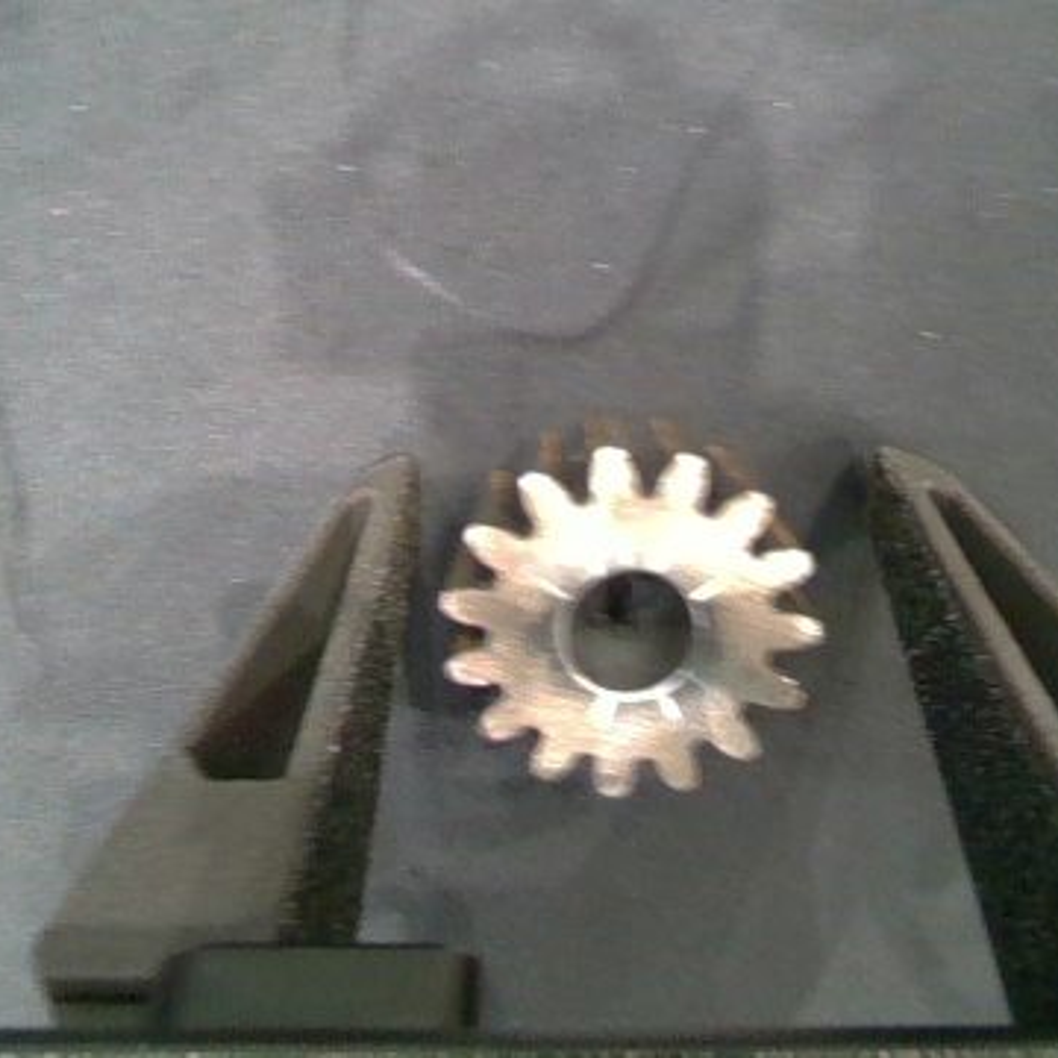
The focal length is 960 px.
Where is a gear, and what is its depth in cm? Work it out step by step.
Pixel: (633, 621)
Opposite edges: (616, 446), (644, 760)
Apparent span = √((644 - 616)² + (760 - 446)²) = 315 px
True span ≈ 3.6 cm
Depth = focal length · true span / apparent span = 960 · 3.6 / 315 = 11.0 cm
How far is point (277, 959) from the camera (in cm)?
6.1
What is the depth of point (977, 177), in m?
0.115
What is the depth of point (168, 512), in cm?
12.9
